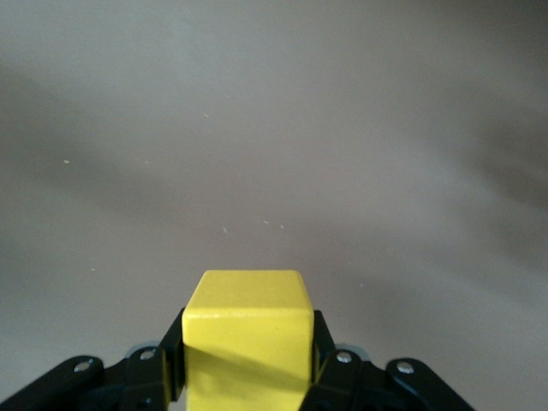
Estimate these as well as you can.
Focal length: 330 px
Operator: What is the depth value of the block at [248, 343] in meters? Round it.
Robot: 0.13
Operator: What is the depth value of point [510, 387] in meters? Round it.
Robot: 0.46
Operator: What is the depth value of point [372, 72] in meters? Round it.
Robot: 0.38
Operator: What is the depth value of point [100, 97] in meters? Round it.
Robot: 0.40
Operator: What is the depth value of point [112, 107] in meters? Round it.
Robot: 0.40
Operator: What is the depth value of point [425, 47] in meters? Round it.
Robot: 0.38
